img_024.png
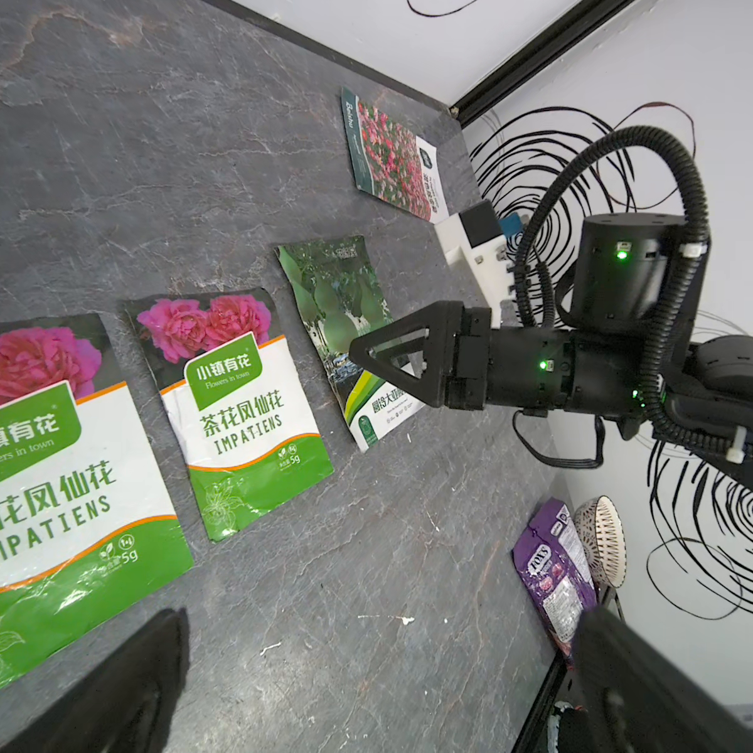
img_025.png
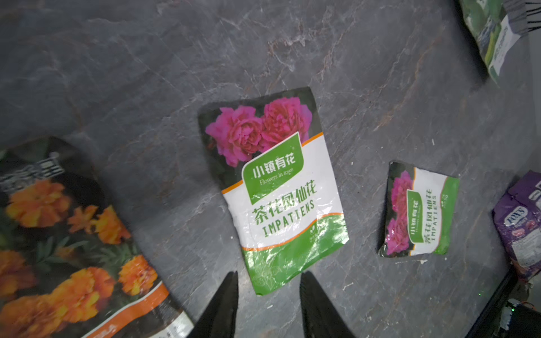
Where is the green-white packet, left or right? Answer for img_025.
Right.
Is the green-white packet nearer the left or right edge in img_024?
Left.
